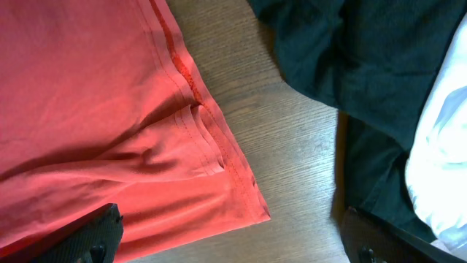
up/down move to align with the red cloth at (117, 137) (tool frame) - Down: 23 mm
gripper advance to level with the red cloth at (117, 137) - 119 mm
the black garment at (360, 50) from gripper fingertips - 149 mm
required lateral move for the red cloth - Left
